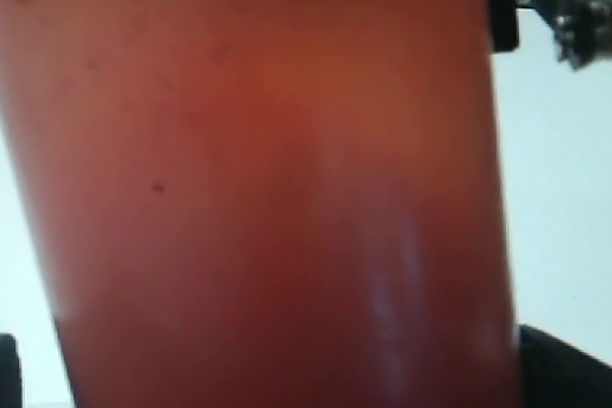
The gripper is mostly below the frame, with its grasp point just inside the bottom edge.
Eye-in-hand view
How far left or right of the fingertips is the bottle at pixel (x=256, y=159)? Left by 0.1 centimetres
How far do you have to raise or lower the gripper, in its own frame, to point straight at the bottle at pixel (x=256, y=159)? Up by 5.5 centimetres
